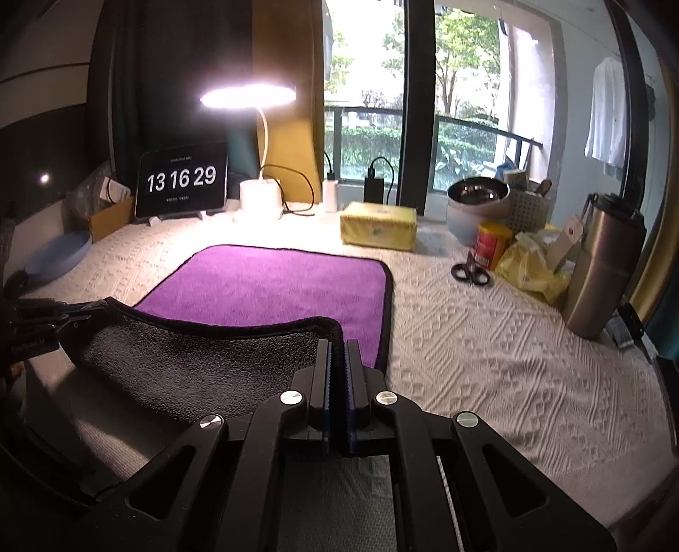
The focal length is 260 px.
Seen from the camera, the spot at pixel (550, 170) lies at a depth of 147.6 cm.
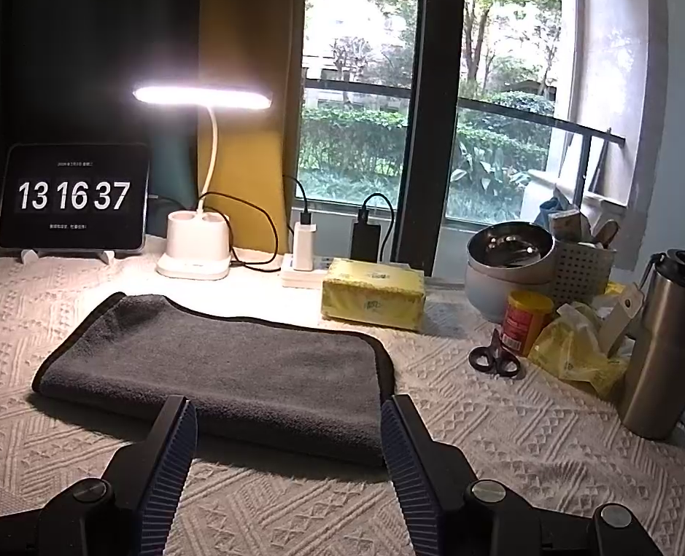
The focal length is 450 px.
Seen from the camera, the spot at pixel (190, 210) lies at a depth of 67.9 cm.
